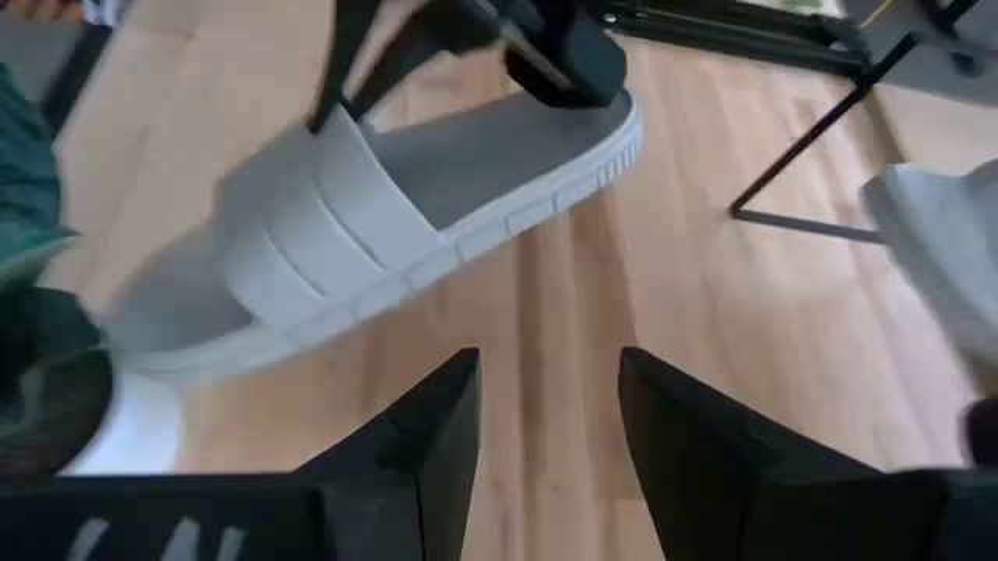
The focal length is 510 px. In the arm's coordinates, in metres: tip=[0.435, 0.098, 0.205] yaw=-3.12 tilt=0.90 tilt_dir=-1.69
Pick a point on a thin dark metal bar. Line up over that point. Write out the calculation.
Thin dark metal bar: at (864, 84)
Spot straight below the gripper: (461, 498)
Error right in the image ≈ 0.232 m
Error up in the image ≈ 0.235 m
Image right, in the arm's axes = (cos(yaw), sin(yaw)) = (cos(-3.12), sin(-3.12)) = (-1.000, -0.022)
Image up, in the arm's axes = (-sin(yaw), cos(yaw)) = (0.022, -1.000)
Move = error right × image right + error up × image up = 0.232 × (-1.000, -0.022) + 0.235 × (0.022, -1.000) = (-0.227, -0.240) m
Goal = tip + move = (0.435, 0.098) + (-0.227, -0.240) = (0.208, -0.142) m
Distance to move = √((-0.227)² + (-0.240)²) = 0.330 m
Lined up before the move (within 0.02 m)? 0.330 ≥ 0.02, so no
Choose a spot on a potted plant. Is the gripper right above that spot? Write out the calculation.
Potted plant: at (88, 415)
Spot straight below the gripper: (461, 498)
Error right in the image ≈ -0.163 m
Error up in the image ≈ 0.016 m
Image right, in the arm's axes = (cos(yaw), sin(yaw)) = (cos(-3.12), sin(-3.12)) = (-1.000, -0.022)
Image up, in the arm's axes = (-sin(yaw), cos(yaw)) = (0.022, -1.000)
Move = error right × image right + error up × image up = -0.163 × (-1.000, -0.022) + 0.016 × (0.022, -1.000) = (0.163, -0.012) m
Goal = tip + move = (0.435, 0.098) + (0.163, -0.012) = (0.598, 0.086) m
Distance to move = √(0.163² + (-0.012)²) = 0.163 m
Lined up (within 0.02 m)? 0.163 ≥ 0.02, so no
